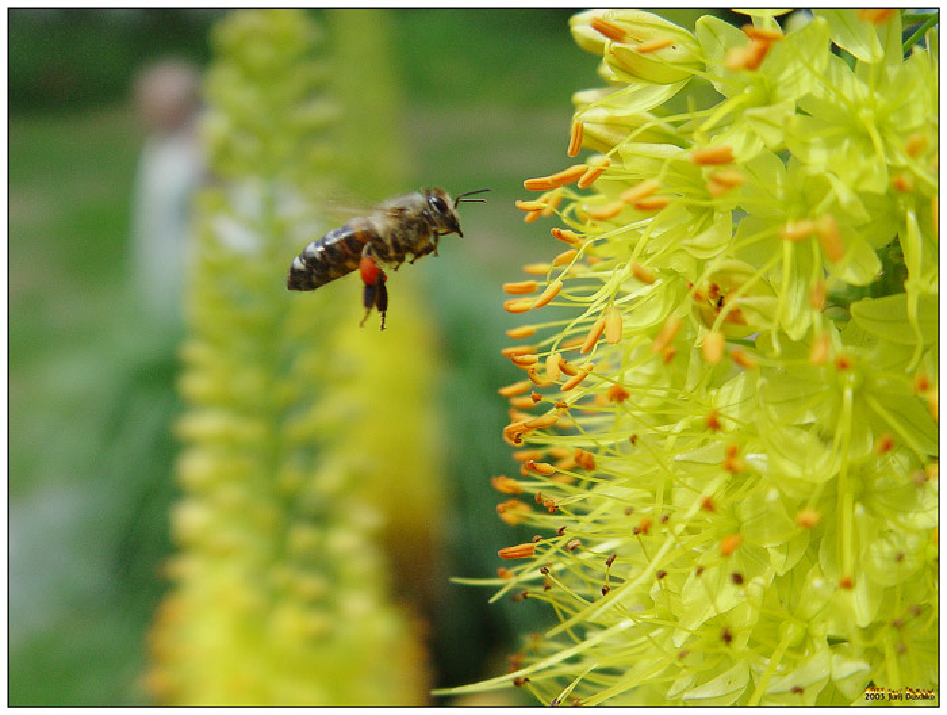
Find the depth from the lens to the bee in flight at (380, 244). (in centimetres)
Somewhere near 11.7 cm.
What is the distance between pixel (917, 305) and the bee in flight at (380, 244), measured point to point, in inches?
About 1.8 in.
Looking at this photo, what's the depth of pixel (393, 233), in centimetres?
Estimated at 11.6 cm.
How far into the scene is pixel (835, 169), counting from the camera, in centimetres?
8.4 cm or so.
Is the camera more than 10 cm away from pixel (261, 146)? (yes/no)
Yes.
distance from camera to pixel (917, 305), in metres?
Roughly 0.084 m.
